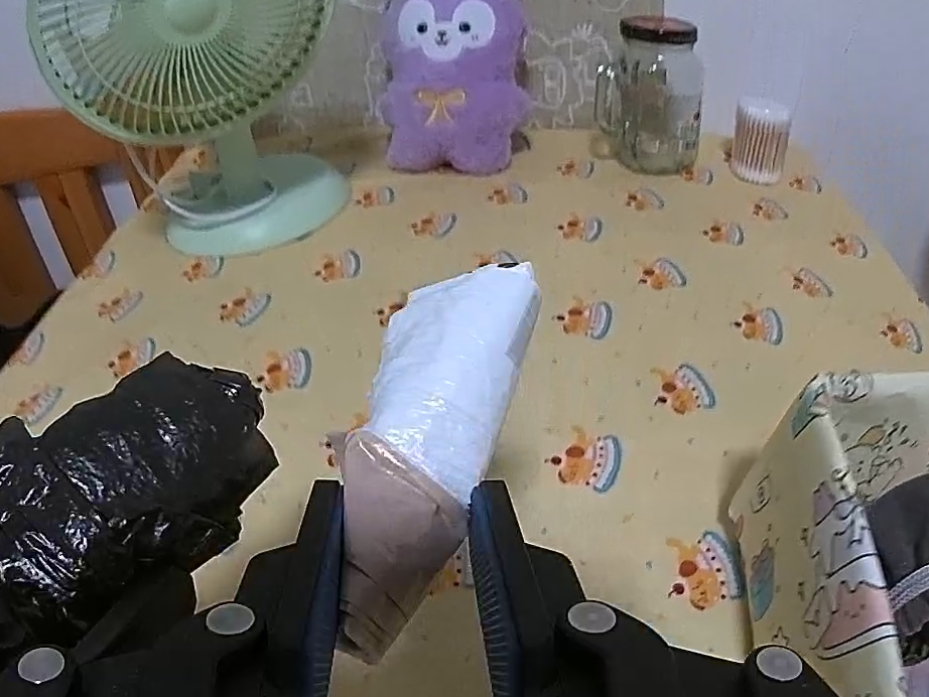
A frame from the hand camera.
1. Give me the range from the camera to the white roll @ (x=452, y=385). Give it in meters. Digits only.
0.128
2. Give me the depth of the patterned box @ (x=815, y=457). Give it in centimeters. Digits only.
16.8
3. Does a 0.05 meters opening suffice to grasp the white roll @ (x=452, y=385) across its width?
yes
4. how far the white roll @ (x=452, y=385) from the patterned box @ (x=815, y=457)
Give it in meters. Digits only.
0.133
